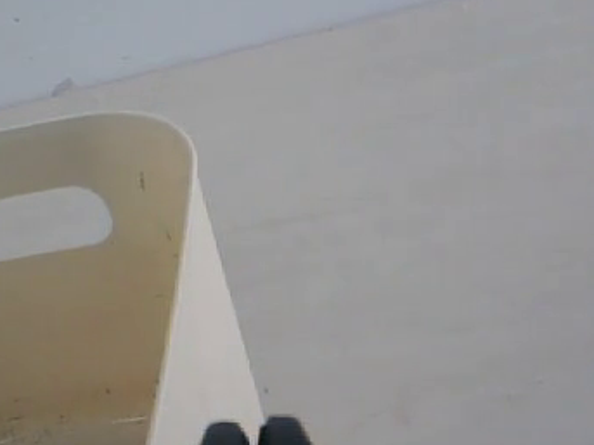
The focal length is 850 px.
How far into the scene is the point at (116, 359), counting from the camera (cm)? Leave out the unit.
34.9

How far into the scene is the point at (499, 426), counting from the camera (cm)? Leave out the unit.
32.2

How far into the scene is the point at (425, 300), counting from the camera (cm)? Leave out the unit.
38.6

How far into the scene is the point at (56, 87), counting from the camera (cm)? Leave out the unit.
67.4

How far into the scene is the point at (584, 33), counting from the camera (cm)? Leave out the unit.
55.2

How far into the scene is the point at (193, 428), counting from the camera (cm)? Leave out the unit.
19.5

